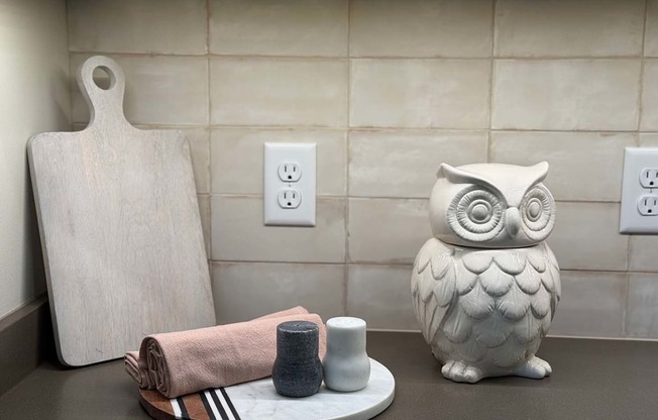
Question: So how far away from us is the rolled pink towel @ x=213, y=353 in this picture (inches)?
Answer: roughly 49.3 in

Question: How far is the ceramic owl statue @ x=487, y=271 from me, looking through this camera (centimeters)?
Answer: roughly 127.6 cm

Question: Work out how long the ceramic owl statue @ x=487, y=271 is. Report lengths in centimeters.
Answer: roughly 25.6 cm

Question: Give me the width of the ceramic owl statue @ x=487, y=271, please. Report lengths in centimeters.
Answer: roughly 17.4 cm

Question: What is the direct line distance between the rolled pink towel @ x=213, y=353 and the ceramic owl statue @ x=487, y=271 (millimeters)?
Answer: roughly 338 mm

